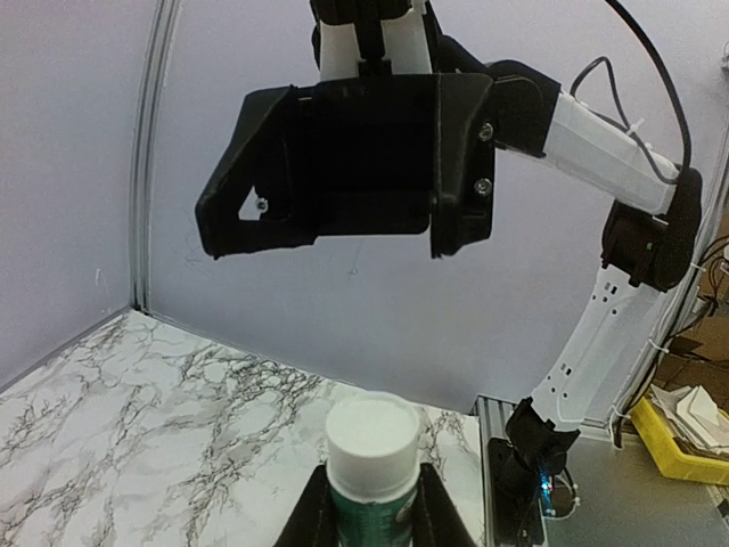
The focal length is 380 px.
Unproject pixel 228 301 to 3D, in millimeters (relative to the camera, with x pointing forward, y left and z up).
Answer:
(707, 276, -38)

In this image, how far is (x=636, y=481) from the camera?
1.621 ft

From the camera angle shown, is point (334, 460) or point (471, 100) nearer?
point (334, 460)

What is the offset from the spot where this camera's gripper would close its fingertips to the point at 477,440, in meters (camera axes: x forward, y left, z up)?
(0.466, -0.167, -0.198)

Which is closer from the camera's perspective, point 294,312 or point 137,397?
point 137,397

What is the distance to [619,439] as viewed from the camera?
0.594m

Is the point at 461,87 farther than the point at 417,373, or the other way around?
the point at 417,373

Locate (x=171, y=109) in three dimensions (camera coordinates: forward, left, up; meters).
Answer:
(0.603, 0.373, 0.319)

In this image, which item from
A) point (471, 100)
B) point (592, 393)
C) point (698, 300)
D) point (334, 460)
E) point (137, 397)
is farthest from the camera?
point (698, 300)

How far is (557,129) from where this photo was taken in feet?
0.751

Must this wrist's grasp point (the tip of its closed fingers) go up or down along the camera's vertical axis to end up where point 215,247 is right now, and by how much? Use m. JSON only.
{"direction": "up", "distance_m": 0.062}

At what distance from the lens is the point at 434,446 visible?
535mm

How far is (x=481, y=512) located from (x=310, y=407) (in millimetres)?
293

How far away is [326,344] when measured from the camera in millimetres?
697

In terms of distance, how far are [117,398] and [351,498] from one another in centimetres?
55.4

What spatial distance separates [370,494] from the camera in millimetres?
67

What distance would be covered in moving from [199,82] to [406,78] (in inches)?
24.10

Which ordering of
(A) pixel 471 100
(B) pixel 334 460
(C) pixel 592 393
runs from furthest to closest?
(C) pixel 592 393
(A) pixel 471 100
(B) pixel 334 460

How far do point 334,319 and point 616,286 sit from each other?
1.525 ft

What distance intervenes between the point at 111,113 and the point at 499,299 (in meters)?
0.748

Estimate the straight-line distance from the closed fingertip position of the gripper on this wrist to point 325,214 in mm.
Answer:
111

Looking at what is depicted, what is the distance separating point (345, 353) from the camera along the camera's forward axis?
27.40 inches

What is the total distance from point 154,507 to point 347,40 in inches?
18.29

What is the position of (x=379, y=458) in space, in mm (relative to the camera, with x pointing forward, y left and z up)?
(63, -1, -31)

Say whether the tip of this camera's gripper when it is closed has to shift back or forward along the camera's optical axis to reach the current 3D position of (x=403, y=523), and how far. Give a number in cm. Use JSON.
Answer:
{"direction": "back", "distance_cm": 1.8}

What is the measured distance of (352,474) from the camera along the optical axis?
6.5 centimetres

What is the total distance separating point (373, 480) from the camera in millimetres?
65
